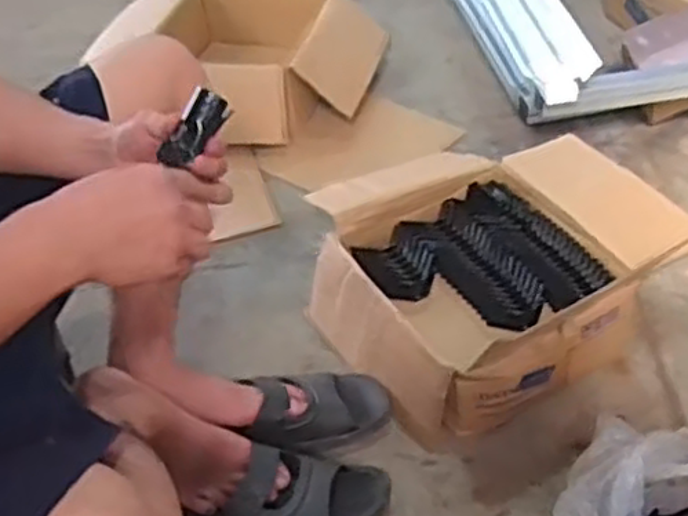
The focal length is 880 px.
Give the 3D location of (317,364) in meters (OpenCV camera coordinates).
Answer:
(-0.031, 0.142, 1.159)

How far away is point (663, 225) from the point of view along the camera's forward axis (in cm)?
114.5

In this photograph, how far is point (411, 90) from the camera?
5.521 ft

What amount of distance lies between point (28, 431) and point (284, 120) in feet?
3.046

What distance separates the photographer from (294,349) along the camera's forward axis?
1192mm

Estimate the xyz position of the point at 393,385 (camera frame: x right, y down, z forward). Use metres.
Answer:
(0.062, 0.155, 1.051)

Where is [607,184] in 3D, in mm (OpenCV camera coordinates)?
(370, -103, 1202)

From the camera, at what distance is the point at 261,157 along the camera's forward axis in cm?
154.5

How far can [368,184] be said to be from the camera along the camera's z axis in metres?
1.280

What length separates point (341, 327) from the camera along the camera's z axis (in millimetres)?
1161

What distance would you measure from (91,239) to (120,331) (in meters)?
0.390

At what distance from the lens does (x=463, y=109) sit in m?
1.631

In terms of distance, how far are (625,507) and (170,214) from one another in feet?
1.649

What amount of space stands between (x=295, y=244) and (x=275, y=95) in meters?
0.286

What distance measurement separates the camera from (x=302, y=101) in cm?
153.6

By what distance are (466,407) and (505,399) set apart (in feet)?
0.157

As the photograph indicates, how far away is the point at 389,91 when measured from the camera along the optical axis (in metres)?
1.686

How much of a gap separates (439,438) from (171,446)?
305 mm
